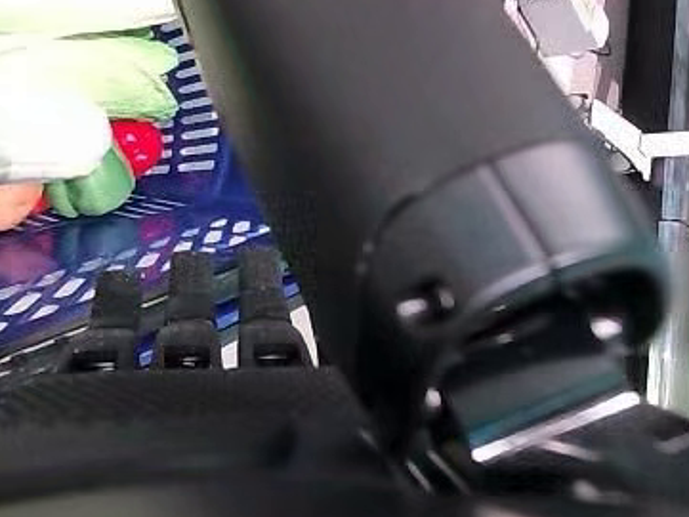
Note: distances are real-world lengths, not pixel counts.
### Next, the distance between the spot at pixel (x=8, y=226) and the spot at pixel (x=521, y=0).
1035 mm

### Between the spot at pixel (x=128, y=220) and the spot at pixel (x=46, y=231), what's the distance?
63 mm

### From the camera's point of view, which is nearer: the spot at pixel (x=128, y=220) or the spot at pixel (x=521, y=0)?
the spot at pixel (x=128, y=220)

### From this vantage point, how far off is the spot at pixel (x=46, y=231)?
413 mm

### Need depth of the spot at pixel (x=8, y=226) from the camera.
411 mm

